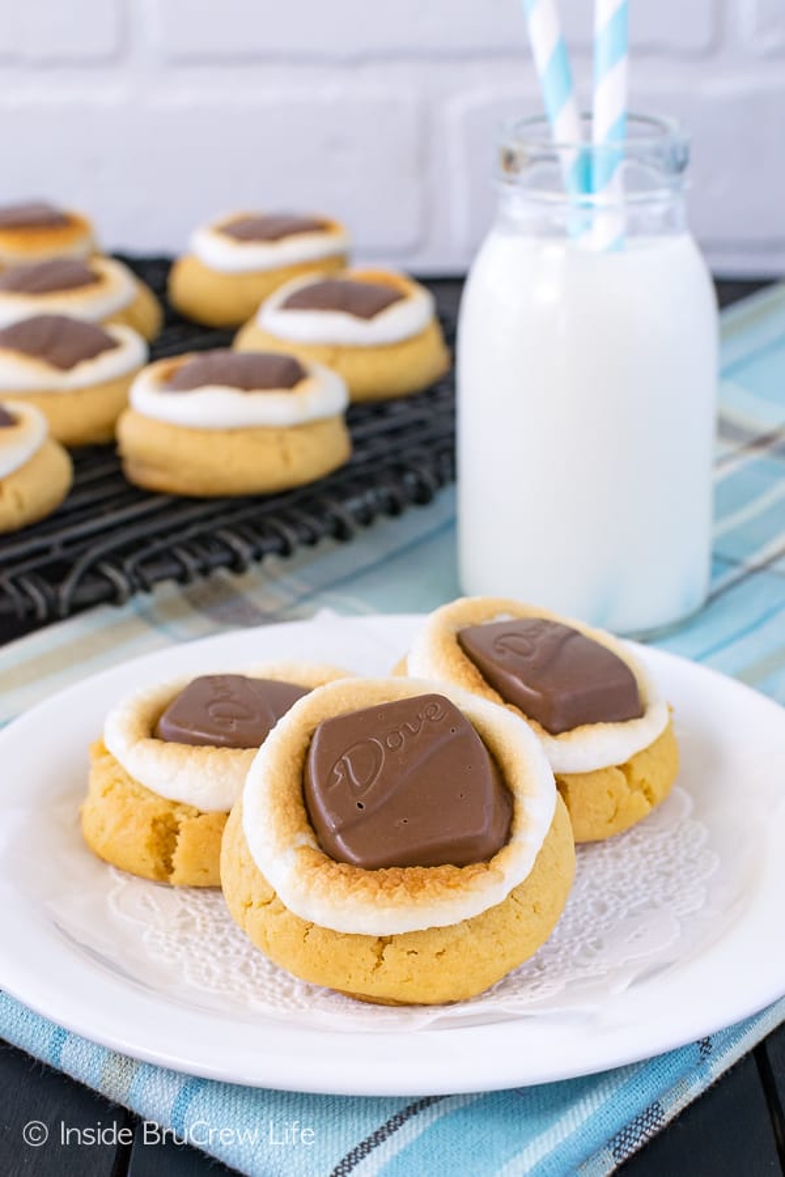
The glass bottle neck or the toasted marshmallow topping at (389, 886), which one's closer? The toasted marshmallow topping
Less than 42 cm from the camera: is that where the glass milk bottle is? No
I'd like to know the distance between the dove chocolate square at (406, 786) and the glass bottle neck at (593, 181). Roughly 18.6 cm
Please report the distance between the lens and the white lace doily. Roughly 42.7 cm
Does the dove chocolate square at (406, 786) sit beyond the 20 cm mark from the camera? Yes
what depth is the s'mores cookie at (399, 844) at Roughly 41.4 cm
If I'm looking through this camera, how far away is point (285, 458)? Roughly 64.9 cm
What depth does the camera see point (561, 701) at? Roughly 46.4 cm
